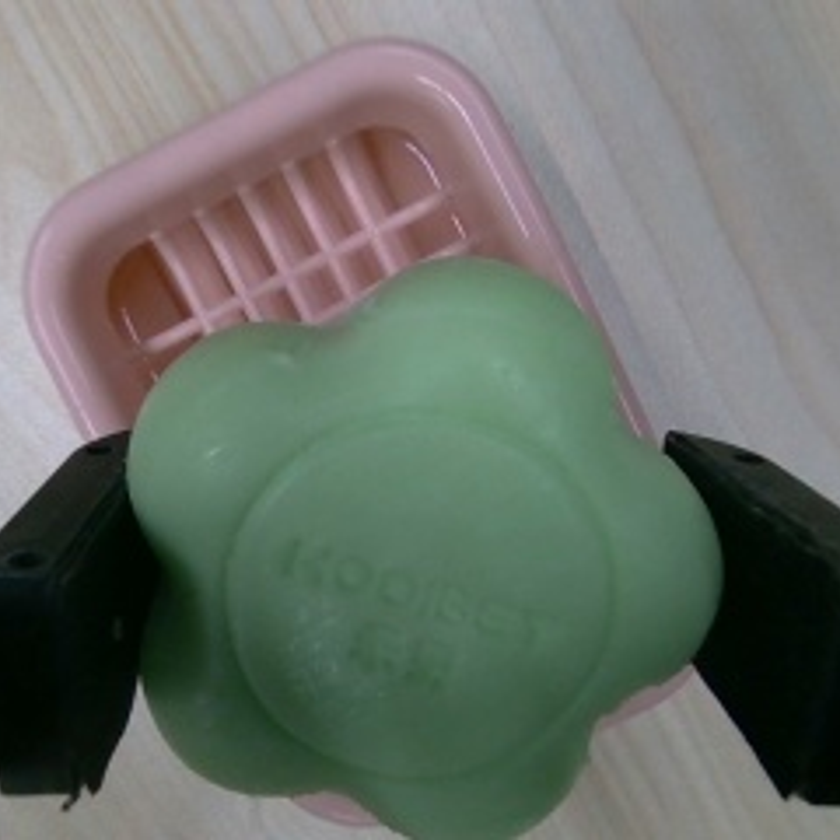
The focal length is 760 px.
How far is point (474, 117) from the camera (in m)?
0.121
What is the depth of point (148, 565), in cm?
7.8
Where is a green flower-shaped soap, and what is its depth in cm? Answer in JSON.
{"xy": [418, 565], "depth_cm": 6.5}
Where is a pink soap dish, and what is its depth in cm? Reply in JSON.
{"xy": [295, 229], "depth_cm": 14.5}
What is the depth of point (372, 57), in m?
0.122
